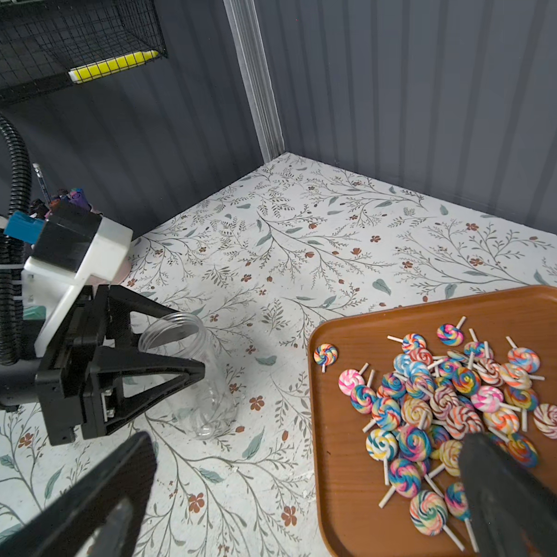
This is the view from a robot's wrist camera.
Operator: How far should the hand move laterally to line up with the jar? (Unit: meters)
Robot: 0.129 to the left
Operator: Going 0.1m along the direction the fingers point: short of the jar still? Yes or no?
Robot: Yes
